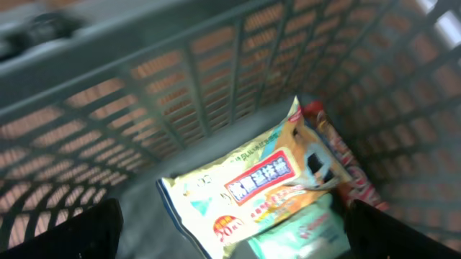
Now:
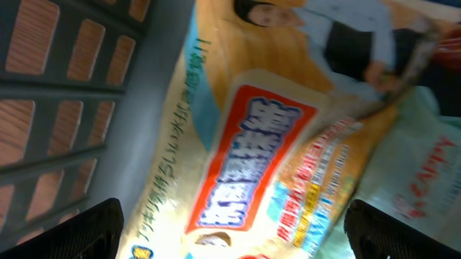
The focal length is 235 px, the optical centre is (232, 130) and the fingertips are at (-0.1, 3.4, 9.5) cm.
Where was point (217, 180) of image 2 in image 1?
[249, 174]
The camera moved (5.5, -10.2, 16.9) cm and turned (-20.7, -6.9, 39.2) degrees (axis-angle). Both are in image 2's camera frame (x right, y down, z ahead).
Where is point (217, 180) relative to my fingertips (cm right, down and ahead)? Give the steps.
In image 1: (249, 174)
Lens distortion: small
Without the rotation = (249, 174) rotated by (20.7, 6.9, -39.2) degrees = (272, 64)
Shift in y = 64 − 180 = -116 px
Pixels from centre = 64 − 130 = -66 px
Depth = (focal length × move down − pixels from centre × move ahead) / shift = (235 × (-10.2) − (-66) × 16.9) / (-116) = (-2397 − (-1115.4)) / (-116) = -1281.6 / (-116) = 11.0 cm
Right of the camera = (x − centre x) × depth / focal length = (217 − 232) × 11.0 / 235 = -0.7 cm
Down from the camera = (y − centre y) × depth / focal length = (180 − 130) × 11.0 / 235 = 2.3 cm
Offset = (right, down, depth) − fingertips = (-0.7, 2.3, 11.0) − (-0.1, 3.4, 9.5) = (-0.6, -1.1, 1.5) cm
Between the fingers? no
